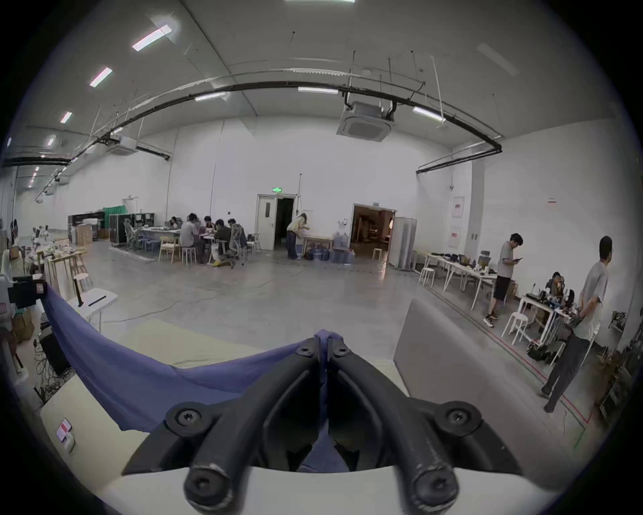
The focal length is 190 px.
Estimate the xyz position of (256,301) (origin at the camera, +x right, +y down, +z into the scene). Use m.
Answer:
(-1.066, 0.711, 2.947)

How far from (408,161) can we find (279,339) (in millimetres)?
7588

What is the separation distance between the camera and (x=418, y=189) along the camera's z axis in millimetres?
6672

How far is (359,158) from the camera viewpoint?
21.005ft

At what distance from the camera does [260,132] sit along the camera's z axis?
6.058 metres

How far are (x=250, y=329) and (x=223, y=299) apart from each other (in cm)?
96.9

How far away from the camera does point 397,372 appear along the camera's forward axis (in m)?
1.034

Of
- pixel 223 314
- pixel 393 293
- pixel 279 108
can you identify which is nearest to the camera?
pixel 223 314

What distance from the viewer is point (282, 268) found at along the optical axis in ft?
16.447

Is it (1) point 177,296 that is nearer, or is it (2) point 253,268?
(1) point 177,296

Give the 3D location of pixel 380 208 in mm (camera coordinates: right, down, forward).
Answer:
(2227, -1858, 6800)

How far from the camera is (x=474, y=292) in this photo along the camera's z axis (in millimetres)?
4381

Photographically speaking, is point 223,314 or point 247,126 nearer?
point 223,314

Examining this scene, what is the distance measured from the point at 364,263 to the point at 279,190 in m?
4.095

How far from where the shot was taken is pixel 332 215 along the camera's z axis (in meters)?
6.808

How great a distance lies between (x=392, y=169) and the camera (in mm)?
6508

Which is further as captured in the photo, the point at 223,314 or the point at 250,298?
the point at 250,298

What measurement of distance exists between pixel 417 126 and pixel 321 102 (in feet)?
11.860

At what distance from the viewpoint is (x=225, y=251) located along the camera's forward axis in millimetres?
4331

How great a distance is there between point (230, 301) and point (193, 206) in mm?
6033

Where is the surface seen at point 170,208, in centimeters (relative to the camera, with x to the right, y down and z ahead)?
(-660.9, -217.5, 644.5)

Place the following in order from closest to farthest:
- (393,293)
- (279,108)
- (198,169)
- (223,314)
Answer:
1. (223,314)
2. (393,293)
3. (279,108)
4. (198,169)

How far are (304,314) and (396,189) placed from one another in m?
6.095
